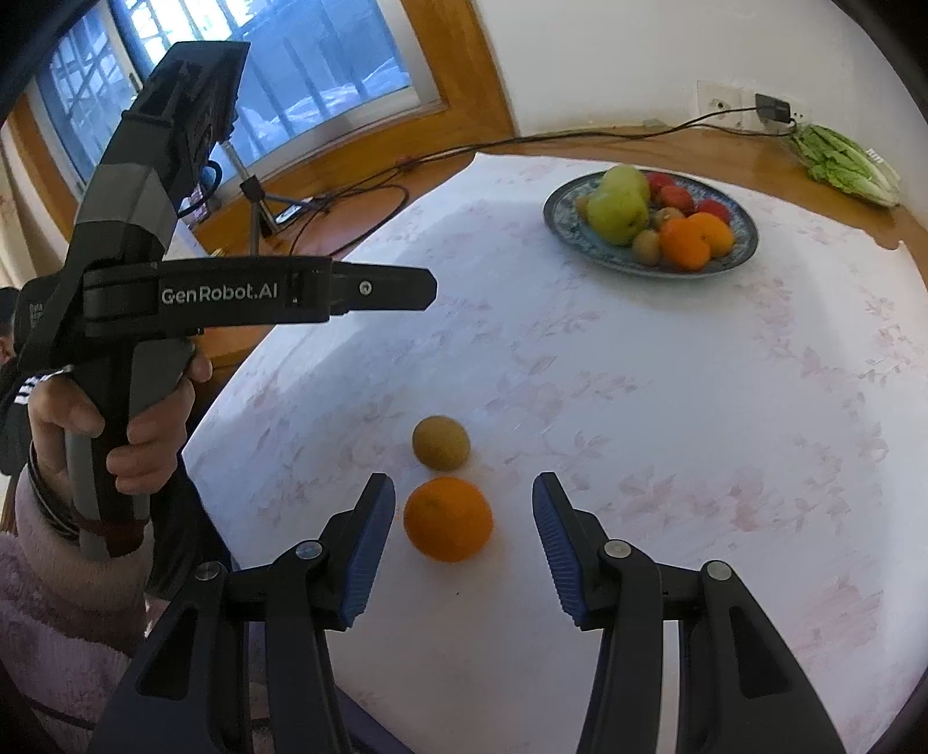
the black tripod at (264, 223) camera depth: 52 centimetres
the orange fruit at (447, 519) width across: 3 centimetres
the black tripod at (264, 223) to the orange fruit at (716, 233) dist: 66 centimetres
